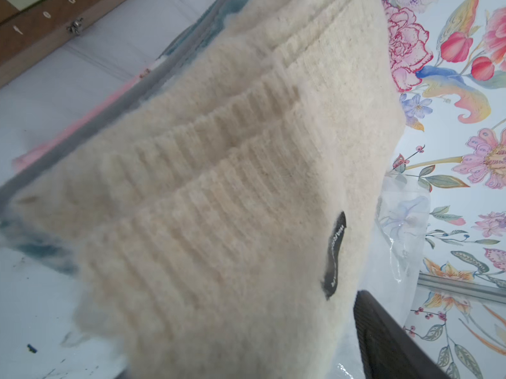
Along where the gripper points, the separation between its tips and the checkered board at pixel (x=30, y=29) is 14.7 cm.
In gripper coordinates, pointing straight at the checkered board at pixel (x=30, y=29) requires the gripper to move up.
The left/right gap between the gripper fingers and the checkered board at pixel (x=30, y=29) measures 20.7 cm left.
